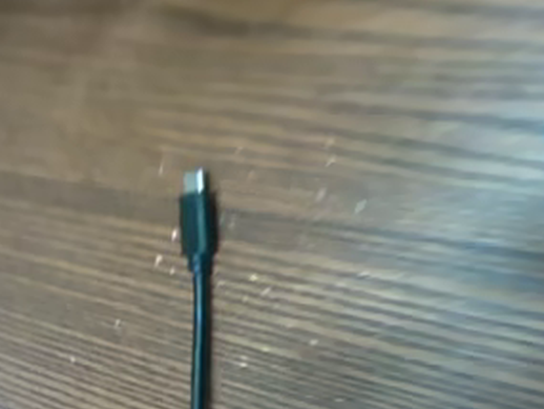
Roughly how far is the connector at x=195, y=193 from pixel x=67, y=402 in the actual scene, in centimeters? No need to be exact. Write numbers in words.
nine centimetres
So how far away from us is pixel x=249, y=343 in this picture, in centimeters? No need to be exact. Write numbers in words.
twenty centimetres
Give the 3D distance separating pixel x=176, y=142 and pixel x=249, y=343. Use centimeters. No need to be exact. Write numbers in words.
seven centimetres
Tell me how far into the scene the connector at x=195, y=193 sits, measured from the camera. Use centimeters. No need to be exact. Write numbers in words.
twenty centimetres
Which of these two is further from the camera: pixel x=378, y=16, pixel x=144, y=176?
pixel x=144, y=176
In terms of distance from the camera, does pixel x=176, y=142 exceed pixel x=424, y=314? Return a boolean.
true
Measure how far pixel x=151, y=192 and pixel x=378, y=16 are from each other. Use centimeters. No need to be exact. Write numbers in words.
nine centimetres
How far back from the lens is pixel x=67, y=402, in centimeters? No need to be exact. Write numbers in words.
twenty-two centimetres
